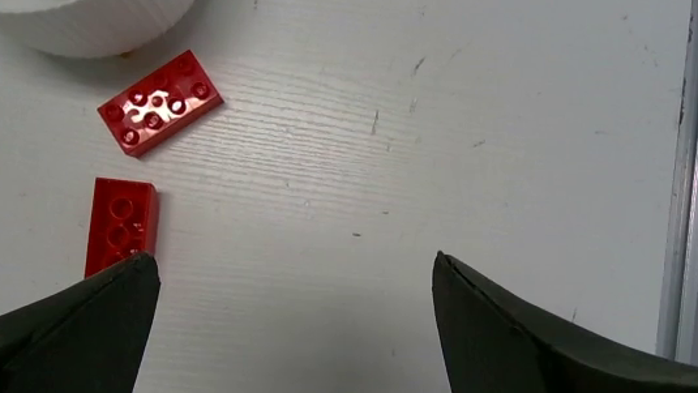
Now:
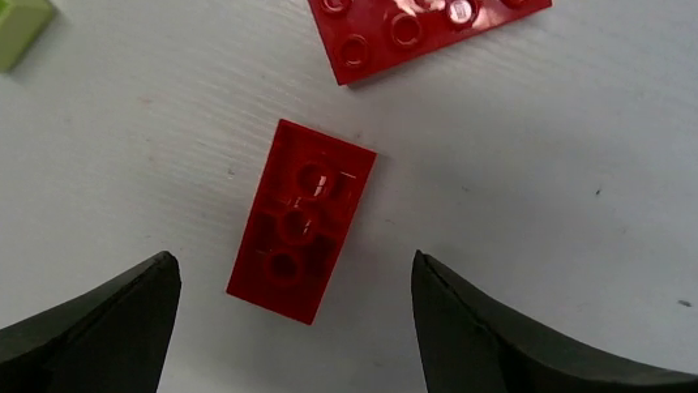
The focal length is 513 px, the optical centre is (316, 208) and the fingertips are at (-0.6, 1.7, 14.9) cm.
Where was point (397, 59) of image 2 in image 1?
[152, 136]
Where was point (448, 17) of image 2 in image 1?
[171, 109]
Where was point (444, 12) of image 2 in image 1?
[168, 108]
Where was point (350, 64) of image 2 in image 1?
[128, 143]
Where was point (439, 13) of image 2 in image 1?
[166, 109]
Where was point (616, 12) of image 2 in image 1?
[262, 94]
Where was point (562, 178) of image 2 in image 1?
[266, 181]
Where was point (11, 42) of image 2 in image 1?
out of view
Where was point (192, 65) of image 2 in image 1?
[48, 169]
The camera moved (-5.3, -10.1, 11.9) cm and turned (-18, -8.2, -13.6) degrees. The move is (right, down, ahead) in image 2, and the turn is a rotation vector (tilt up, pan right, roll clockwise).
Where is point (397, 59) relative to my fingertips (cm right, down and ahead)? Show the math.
Match in image 1: (152, 136)
Lens distortion: small
With the camera's turn undone = (152, 136) rotated by (18, 8.2, 13.6) degrees = (259, -67)
Parallax in x = 259 - 397 = -138 px
Pixels from centre = 259 - 316 = -57 px
Depth = (focal length * move right - pixels from centre * move ahead) / parallax = (513 * (-5.3) - (-57) * 11.9) / (-138) = (-2718.9 - (-678.3)) / (-138) = -2040.6 / (-138) = 14.8 cm
Right of the camera = (x - centre x) * depth / focal length = (397 - 316) * 14.8 / 513 = 2.3 cm
Down from the camera = (y - centre y) * depth / focal length = (59 - 208) * 14.8 / 513 = -4.3 cm
From the fingertips = (right, down, depth) - fingertips = (2.3, -4.3, 14.8) - (-0.6, 1.7, 14.9) = (2.9, -6.0, -0.1) cm
Would the fingertips close on that exact spot? no
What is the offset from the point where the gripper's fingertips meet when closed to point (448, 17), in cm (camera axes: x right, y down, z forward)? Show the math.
Match in image 1: (171, 109)
Lens distortion: small
With the camera's turn undone = (171, 109) rotated by (18, 8.2, 13.6) degrees = (284, -96)
Parallax in x = 284 - 448 = -164 px
Pixels from centre = 284 - 316 = -32 px
Depth = (focal length * move right - pixels from centre * move ahead) / parallax = (513 * (-5.3) - (-32) * 11.9) / (-164) = (-2718.9 - (-380.8)) / (-164) = -2338.1 / (-164) = 14.3 cm
Right of the camera = (x - centre x) * depth / focal length = (448 - 316) * 14.3 / 513 = 3.7 cm
Down from the camera = (y - centre y) * depth / focal length = (17 - 208) * 14.3 / 513 = -5.3 cm
From the fingertips = (right, down, depth) - fingertips = (3.7, -5.3, 14.3) - (-0.6, 1.7, 14.9) = (4.3, -7.0, -0.6) cm
Would the fingertips close on that exact spot? no
